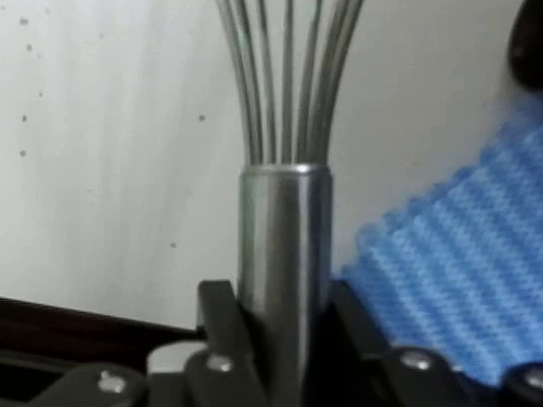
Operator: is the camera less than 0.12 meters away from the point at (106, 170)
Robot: Nope.
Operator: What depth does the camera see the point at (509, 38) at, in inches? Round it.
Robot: 8
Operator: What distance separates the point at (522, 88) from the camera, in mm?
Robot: 188
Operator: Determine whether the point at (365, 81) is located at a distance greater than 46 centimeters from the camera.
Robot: Nope.
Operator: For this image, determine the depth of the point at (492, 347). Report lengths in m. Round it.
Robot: 0.17
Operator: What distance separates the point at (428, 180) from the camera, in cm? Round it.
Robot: 20
